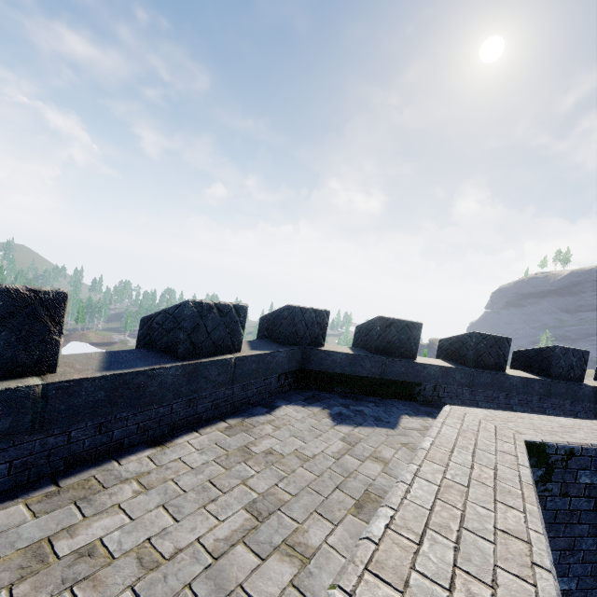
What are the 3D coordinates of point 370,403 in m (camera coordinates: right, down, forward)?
(1.75, 2.54, 7.21)

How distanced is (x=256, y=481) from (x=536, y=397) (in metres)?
9.12

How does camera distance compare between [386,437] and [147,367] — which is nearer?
[147,367]

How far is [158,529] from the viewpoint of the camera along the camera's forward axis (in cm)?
276

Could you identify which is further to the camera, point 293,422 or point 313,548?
point 293,422

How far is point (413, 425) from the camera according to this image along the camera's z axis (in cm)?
629

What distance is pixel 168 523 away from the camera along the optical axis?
9.32 feet

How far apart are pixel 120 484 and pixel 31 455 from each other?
91cm

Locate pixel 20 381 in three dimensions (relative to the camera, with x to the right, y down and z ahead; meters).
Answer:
(-2.71, 0.81, 2.90)

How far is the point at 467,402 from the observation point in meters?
8.30

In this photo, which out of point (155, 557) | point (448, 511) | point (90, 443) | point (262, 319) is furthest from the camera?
point (262, 319)

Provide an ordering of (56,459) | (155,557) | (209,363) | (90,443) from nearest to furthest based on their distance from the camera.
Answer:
(155,557) → (56,459) → (90,443) → (209,363)

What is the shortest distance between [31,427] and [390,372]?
7.00 m

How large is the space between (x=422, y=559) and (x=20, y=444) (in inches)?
142

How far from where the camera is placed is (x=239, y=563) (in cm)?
256

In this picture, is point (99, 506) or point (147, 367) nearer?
point (99, 506)

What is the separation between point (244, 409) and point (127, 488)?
258 cm

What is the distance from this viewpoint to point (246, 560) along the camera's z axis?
2.61 meters

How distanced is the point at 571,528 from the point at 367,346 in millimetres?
4960

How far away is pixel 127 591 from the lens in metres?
2.20

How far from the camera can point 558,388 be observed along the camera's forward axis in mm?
8883

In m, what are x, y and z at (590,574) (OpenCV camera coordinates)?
(4.05, 3.83, 4.15)

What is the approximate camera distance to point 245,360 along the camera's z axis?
217 inches
